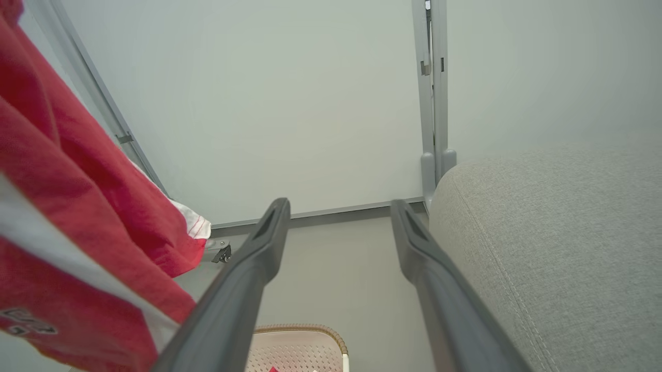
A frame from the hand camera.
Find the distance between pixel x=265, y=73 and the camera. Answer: Roughly 73.3 centimetres from the viewpoint.
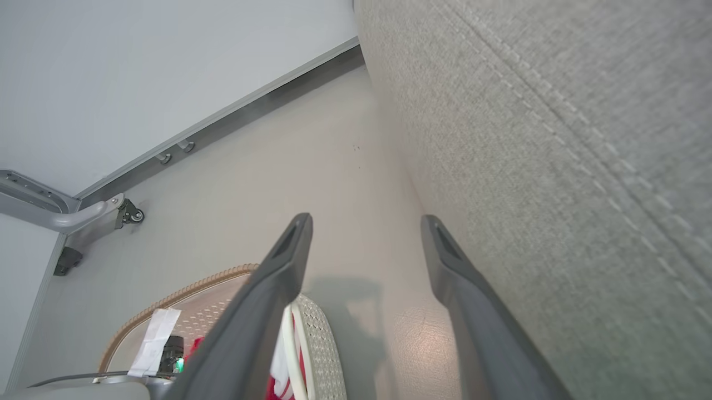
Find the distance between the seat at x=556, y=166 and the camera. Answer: Roughly 9.0 centimetres from the viewpoint.
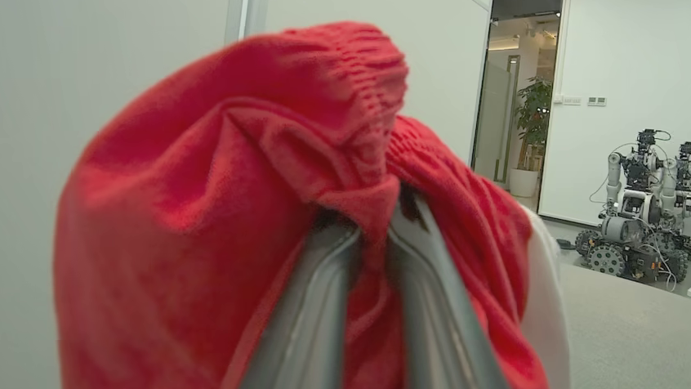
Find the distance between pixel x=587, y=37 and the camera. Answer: Roughly 364.2 centimetres from the viewpoint.
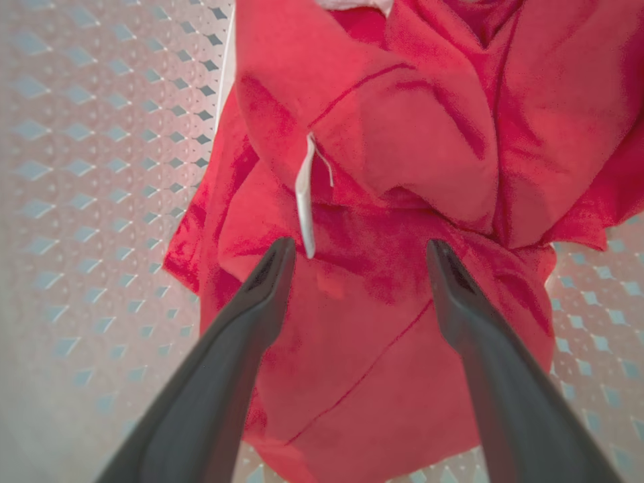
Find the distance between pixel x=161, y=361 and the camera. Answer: Roughly 15.4 centimetres from the viewpoint.
